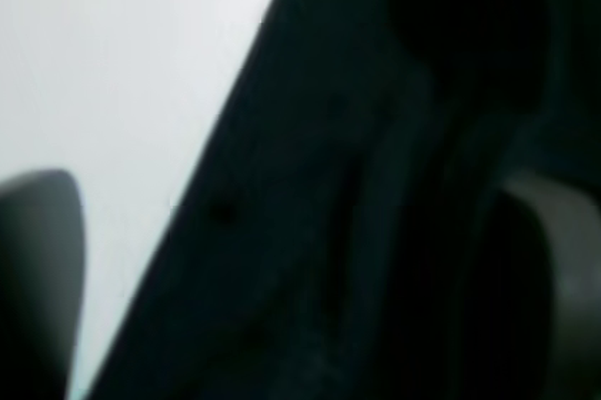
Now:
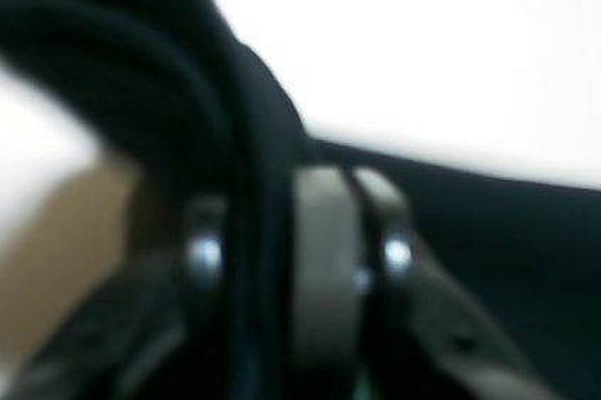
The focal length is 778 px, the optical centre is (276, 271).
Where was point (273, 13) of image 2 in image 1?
out of view
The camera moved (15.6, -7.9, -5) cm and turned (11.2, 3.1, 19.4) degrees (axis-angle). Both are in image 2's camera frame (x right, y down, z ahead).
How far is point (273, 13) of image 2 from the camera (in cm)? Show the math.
Match in image 1: out of view, so can't triangulate
Depth ≈ 23.8 cm
